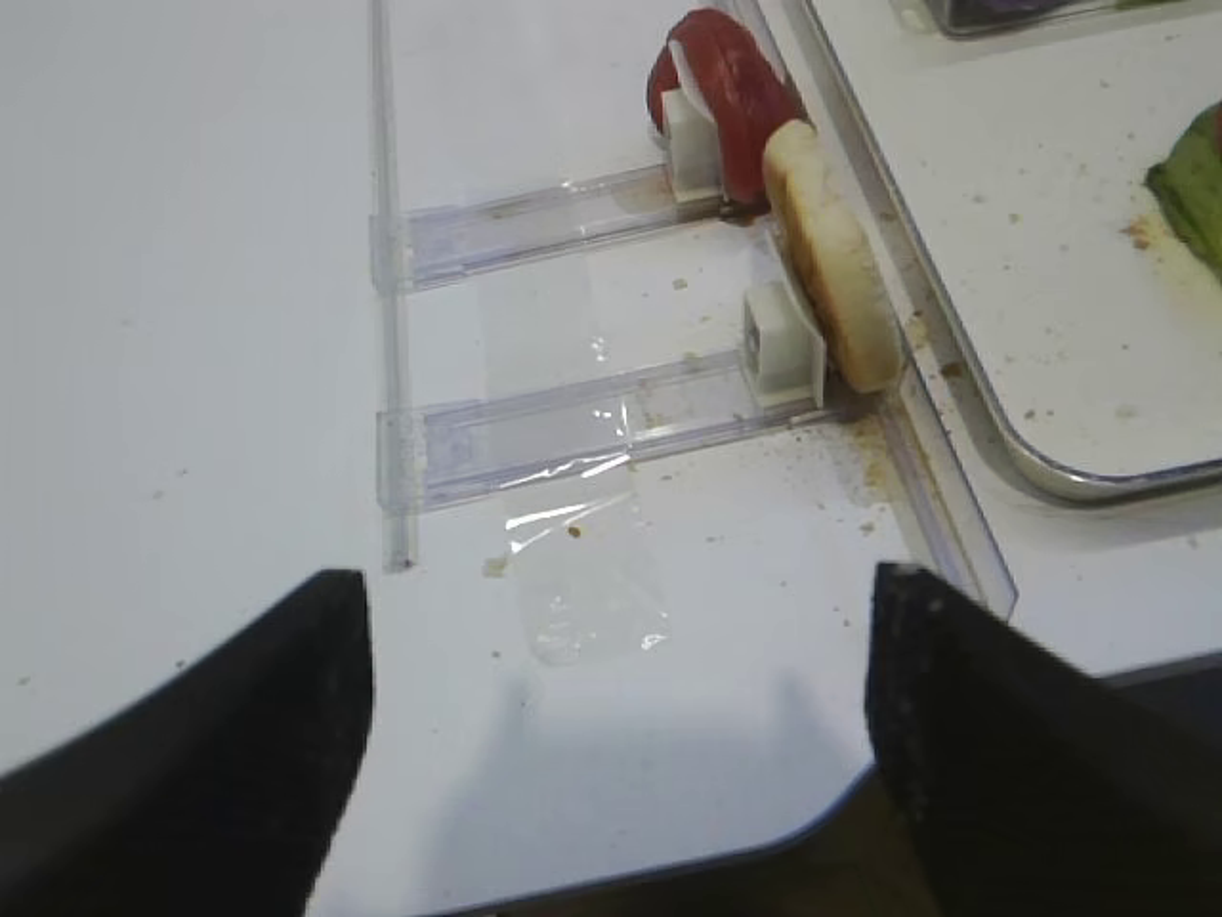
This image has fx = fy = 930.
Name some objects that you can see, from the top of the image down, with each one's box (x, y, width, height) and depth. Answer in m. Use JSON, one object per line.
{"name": "clear acrylic rack", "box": [370, 0, 644, 613], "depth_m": 0.362}
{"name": "red tomato", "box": [647, 10, 153, 194], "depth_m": 0.332}
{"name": "bread slice", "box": [764, 120, 139, 274], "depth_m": 0.250}
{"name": "clear tape", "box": [504, 462, 168, 205], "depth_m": 0.300}

